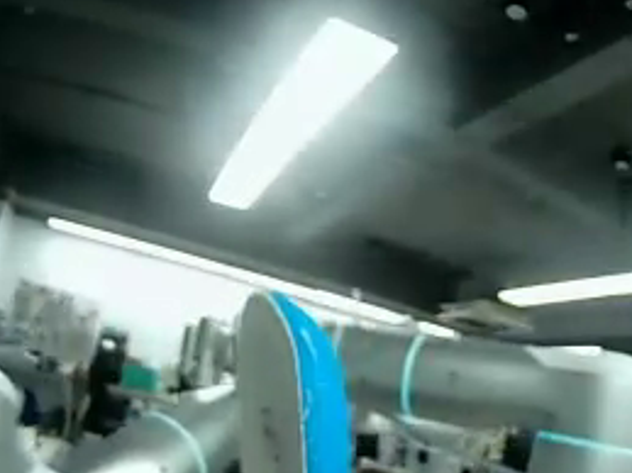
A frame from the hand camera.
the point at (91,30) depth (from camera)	2.708 m.
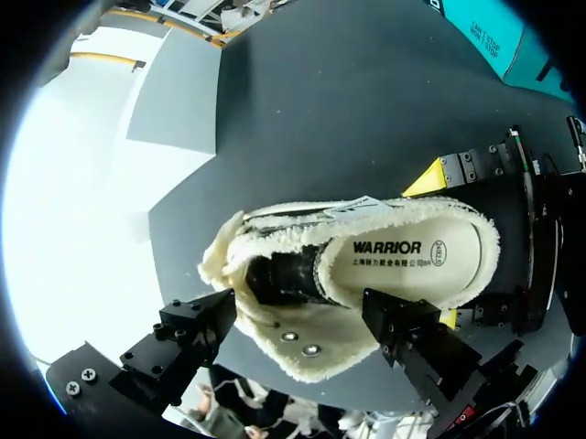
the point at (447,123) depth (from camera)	0.113 m.
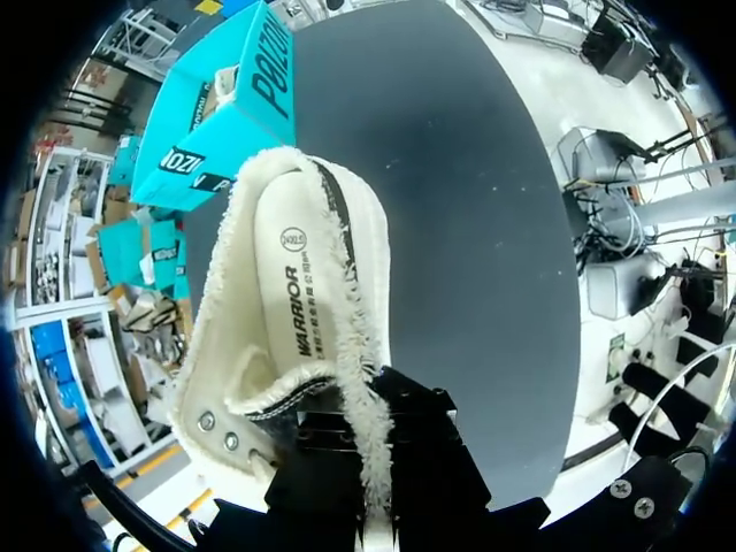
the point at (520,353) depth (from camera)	0.280 m.
